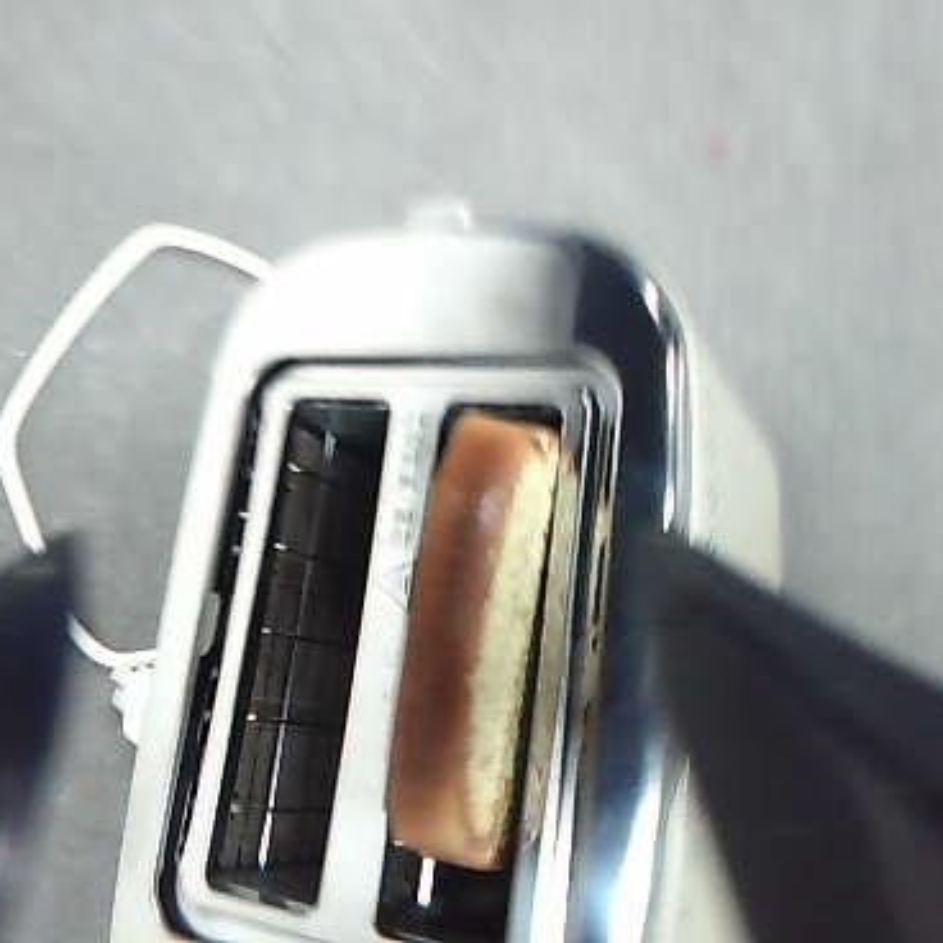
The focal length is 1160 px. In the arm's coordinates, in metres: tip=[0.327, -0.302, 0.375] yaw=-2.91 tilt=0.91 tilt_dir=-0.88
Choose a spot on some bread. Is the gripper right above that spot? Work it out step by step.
Bread: at (475, 598)
Going straight down, the gripper lands at: (865, 763)
Gap right in the image: about -0.048 m
Gap up in the image: about 0.026 m
Image right, in the arm's axes = (cos(yaw), sin(yaw)) = (cos(-2.91), sin(-2.91)) = (-0.973, -0.230)
Image up, in the arm's axes = (-sin(yaw), cos(yaw)) = (0.230, -0.973)
Move = gap right * image right + gap up * image up = -0.048 * (-0.973, -0.230) + 0.026 * (0.230, -0.973) = (0.053, -0.014) m
New position = tip + move = (0.327, -0.302) + (0.053, -0.014) = (0.380, -0.316) m
Length of the move = sqrt(0.053^2 + (-0.014)^2) = 0.055 m
Lined up (within 0.02 m)? 0.055 >= 0.02, so no
